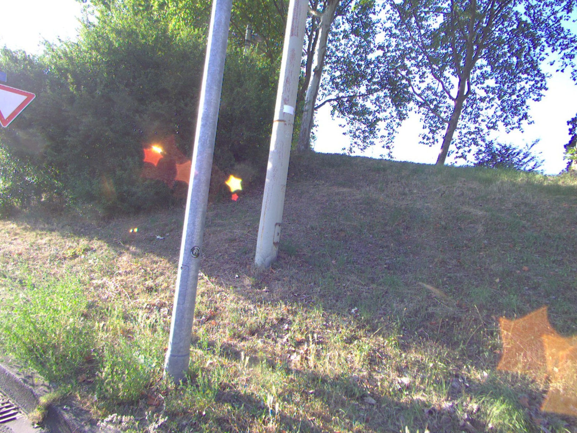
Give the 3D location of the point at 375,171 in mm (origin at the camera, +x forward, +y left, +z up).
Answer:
(11552, -2807, 1406)

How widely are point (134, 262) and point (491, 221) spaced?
7077mm

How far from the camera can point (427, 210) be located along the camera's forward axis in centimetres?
824

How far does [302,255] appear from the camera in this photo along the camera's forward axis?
6019 mm

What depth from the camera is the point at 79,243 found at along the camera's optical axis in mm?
7412

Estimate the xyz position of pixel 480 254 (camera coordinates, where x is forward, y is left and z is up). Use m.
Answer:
(6.18, -3.34, -0.64)

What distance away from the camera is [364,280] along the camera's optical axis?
5.24m

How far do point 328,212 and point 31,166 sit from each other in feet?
25.4

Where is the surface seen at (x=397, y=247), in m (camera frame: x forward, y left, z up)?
(6.53, -2.01, -0.55)

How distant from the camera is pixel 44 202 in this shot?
9.85 meters

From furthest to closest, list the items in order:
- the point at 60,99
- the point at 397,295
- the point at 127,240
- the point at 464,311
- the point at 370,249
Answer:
the point at 60,99, the point at 127,240, the point at 370,249, the point at 397,295, the point at 464,311

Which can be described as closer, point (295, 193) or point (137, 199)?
point (137, 199)

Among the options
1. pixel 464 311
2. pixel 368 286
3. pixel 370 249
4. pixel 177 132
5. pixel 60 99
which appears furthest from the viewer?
pixel 177 132

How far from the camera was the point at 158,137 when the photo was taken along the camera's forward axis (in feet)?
31.1

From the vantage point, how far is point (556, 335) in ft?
12.5

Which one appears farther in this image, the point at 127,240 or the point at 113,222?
the point at 113,222

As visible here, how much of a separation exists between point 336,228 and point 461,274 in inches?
102

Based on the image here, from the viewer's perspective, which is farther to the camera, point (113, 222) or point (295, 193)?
point (295, 193)

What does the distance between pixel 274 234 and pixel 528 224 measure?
5.40 metres

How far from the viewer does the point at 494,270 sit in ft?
18.1

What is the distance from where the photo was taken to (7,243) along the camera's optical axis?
301 inches

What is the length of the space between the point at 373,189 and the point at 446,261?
435 centimetres

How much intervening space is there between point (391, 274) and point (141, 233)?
16.8 ft
